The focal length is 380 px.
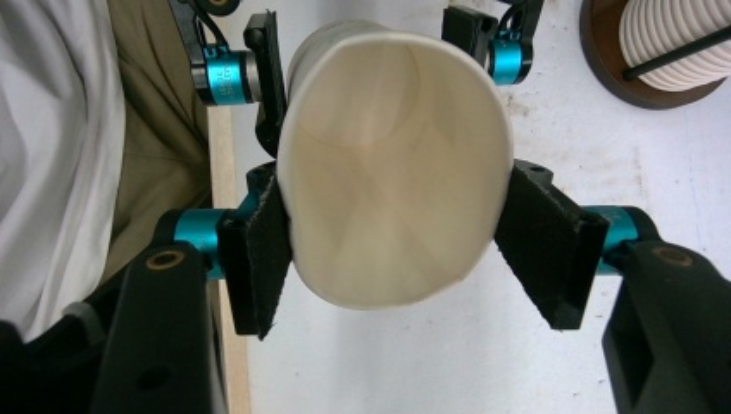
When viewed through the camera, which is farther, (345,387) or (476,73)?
(345,387)

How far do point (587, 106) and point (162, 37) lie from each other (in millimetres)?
330

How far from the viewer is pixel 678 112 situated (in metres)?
0.252

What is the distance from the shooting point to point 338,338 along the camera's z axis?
0.740 ft

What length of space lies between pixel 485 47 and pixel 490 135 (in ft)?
0.120

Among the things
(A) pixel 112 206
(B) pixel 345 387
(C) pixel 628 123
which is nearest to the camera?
(B) pixel 345 387

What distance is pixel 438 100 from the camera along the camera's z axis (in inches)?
4.41

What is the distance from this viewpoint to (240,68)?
0.104 meters

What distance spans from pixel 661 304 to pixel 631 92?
0.240 metres

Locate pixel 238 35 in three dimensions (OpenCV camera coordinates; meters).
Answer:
(-0.076, -0.103, 0.224)

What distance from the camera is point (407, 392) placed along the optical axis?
22.9cm

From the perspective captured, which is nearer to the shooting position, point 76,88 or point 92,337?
point 92,337

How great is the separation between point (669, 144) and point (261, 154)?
26.9 cm

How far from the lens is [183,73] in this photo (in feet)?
1.046

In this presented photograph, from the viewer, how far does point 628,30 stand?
231mm

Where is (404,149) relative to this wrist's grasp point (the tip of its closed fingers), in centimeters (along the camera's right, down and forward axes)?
(0.5, -2.7, 2.3)

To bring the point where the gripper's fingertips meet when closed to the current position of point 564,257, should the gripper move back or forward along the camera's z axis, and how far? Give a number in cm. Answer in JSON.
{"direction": "back", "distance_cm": 3.8}

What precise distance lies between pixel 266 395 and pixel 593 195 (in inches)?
9.49

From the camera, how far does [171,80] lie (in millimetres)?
317

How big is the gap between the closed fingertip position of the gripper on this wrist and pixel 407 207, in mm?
11

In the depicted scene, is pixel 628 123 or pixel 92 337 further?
pixel 628 123

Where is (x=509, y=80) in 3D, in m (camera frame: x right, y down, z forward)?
(0.047, -0.041, 0.122)

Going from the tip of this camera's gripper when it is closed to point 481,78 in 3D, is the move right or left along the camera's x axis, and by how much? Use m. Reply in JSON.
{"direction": "right", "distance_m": 0.017}

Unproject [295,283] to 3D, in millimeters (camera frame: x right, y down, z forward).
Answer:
(-41, 46, 224)

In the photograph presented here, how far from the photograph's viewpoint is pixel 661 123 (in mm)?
251

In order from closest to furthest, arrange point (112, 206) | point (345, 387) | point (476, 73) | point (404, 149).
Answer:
point (476, 73)
point (404, 149)
point (345, 387)
point (112, 206)

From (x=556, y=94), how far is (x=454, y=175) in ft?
0.587
